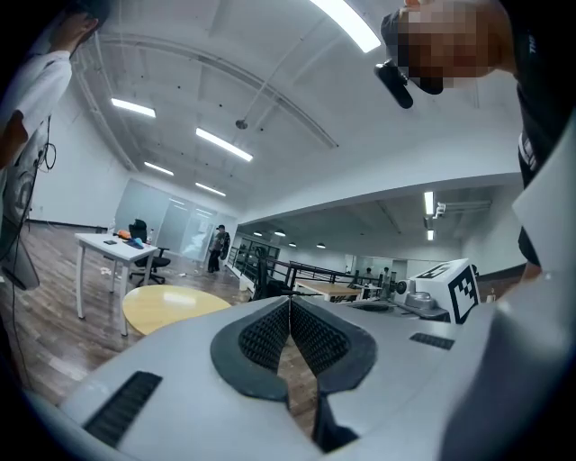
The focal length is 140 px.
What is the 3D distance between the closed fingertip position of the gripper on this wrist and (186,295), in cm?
97.1

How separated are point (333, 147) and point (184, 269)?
4.97 m

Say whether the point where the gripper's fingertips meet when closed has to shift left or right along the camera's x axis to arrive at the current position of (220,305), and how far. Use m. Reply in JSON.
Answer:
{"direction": "left", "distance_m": 0.442}

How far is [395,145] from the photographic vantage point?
1452 millimetres

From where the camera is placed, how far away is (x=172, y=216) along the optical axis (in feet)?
15.61

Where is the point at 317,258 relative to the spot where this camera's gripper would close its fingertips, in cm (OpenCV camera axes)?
(131.9, 131.7, 606.1)

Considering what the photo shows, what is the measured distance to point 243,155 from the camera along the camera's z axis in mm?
2488

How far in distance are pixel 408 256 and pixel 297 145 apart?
6.37 meters

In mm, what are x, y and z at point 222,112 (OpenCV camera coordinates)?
(-1474, -2609, 2307)

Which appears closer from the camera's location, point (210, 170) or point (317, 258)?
point (210, 170)

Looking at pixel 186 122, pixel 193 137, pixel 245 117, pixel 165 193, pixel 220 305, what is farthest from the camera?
pixel 165 193

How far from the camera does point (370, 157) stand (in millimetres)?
1766

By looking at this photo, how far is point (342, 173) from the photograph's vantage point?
7.055ft

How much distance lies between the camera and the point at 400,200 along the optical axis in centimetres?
349.2

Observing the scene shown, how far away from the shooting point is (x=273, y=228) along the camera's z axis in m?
6.19

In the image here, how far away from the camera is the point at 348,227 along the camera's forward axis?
240.53 inches

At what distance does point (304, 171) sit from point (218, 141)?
78.30 inches

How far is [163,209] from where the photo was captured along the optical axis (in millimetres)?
4530

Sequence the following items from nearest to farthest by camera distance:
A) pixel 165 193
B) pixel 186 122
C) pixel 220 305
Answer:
pixel 220 305 → pixel 186 122 → pixel 165 193

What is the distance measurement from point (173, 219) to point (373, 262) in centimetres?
943.5

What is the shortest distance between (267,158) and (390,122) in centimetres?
312.9

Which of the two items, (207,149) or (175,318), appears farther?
(207,149)

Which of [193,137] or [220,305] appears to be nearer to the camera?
[220,305]

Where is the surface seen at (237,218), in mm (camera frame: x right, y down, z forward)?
(-2556, -553, 6482)

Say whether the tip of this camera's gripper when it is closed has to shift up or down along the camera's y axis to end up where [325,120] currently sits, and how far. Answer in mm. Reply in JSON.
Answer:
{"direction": "up", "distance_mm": 2007}

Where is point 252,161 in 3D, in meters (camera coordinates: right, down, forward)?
(-1.154, -2.164, 3.991)

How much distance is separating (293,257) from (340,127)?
5362 millimetres
